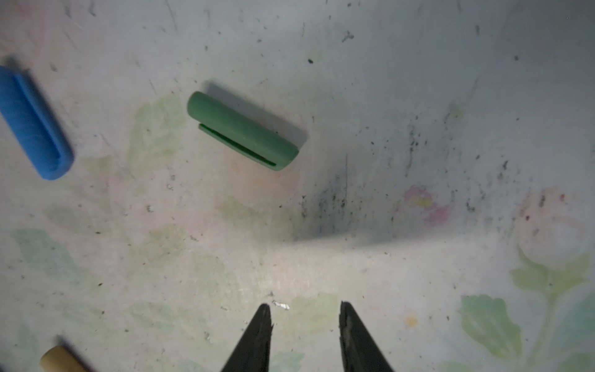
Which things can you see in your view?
I can see a green tube-like piece with a slit, a rounded blue piece, part of a tan or brown piece, and two dark gripper fingertips.
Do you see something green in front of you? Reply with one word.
Yes
Let me know the length of the object at pixel [242, 130]. (in cm)
5.8cm.
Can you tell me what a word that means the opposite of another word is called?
A word that means the opposite of another word is called an antonym.
Ignore everything else; how wide is the object at pixel [242, 130]? (in cm)
1.8cm.
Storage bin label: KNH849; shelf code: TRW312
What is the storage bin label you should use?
The storage bin label is KNH849.
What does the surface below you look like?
It is a pale surface with a faded flower and leaf pattern and many dark specks and marks.
What's the depth to the object at pixel [242, 130]? (in cm)
10.4cm.
